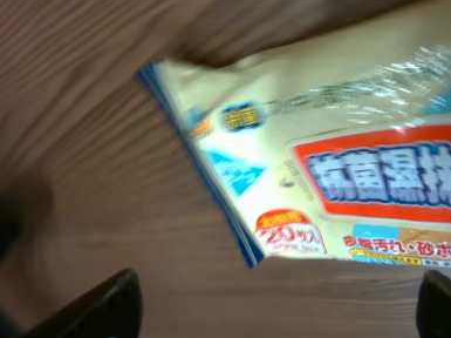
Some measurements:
Sideways, where's the crinkled packet compared to the fingertips? No need to be exact. Right 0.05 m
Along the direction of approach, how far does the crinkled packet lie ahead of the tips? No need to be exact. Approximately 0.05 m
The crinkled packet relative to the end effector axis, up/down, as seen from the wrist camera? No need to be exact. Up 0.02 m
